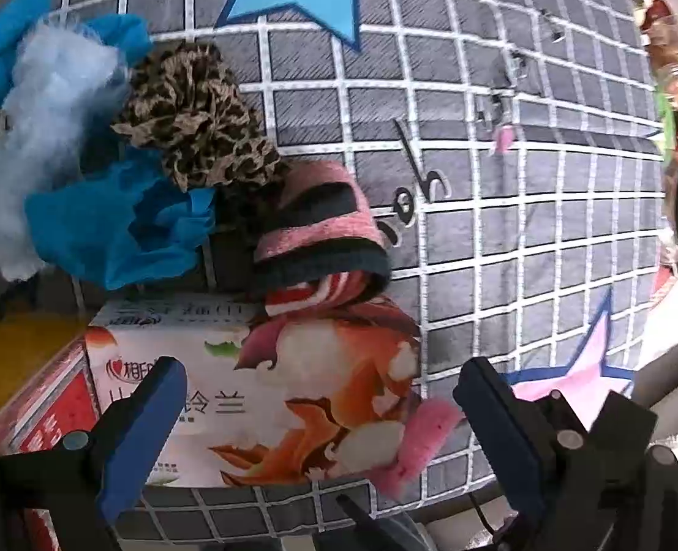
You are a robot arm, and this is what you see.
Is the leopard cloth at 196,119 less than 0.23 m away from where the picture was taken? yep
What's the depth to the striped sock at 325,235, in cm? 15.0 cm
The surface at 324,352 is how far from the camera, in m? 0.159 m
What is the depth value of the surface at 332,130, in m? 0.203 m
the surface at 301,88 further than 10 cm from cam yep
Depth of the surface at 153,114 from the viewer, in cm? 11.4 cm
